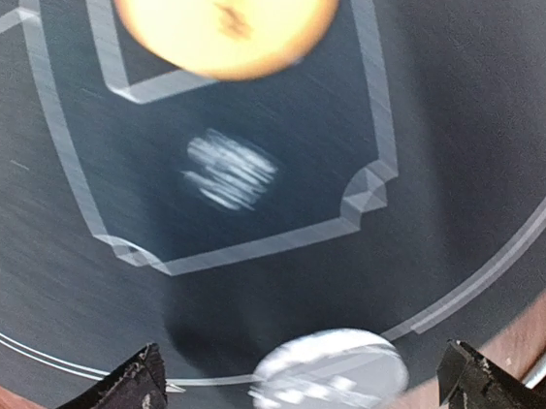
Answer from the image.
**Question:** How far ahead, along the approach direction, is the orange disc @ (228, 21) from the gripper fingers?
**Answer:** 1.6 centimetres

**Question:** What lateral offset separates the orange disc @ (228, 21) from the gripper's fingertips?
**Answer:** left 1.9 centimetres

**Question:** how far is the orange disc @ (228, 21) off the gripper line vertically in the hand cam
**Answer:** up 9.6 centimetres

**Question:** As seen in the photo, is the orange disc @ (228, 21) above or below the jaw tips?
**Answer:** above

